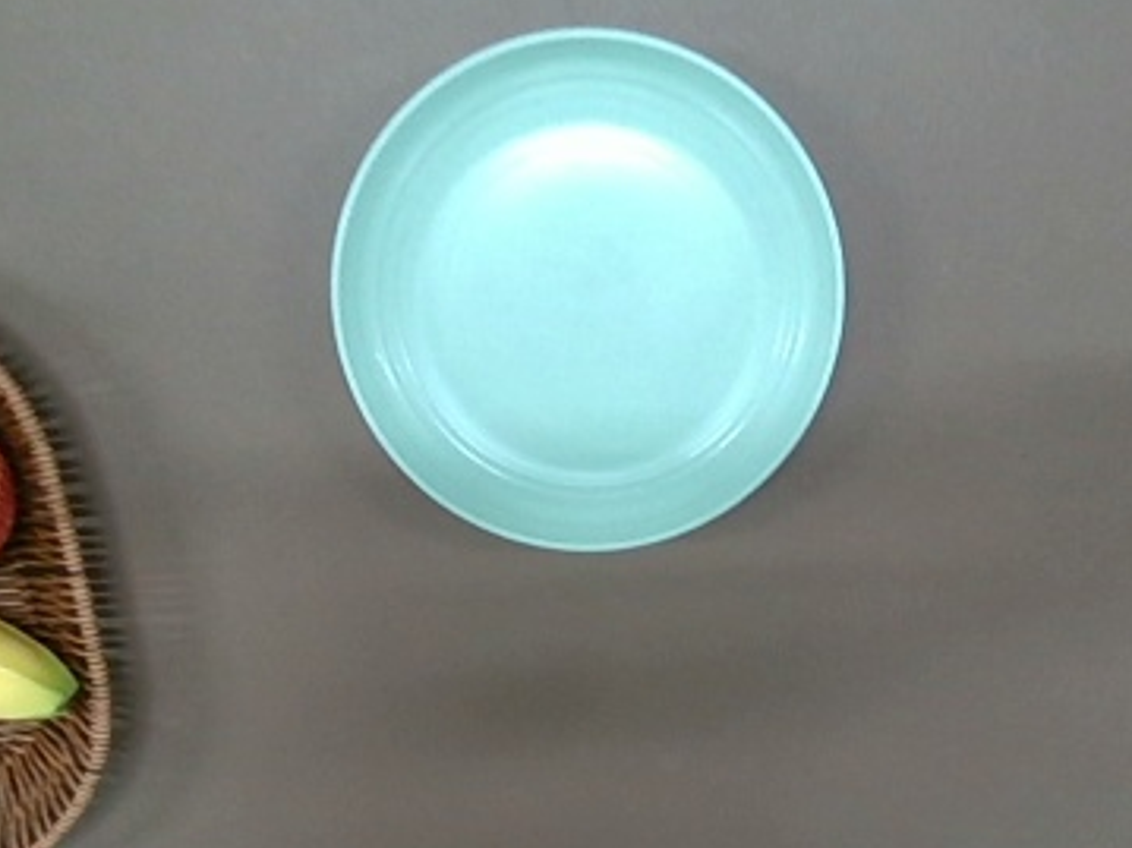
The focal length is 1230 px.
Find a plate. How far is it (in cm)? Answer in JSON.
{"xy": [584, 263], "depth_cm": 48.5}
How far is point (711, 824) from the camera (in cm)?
56.3
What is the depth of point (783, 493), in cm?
51.6
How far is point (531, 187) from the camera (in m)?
0.476
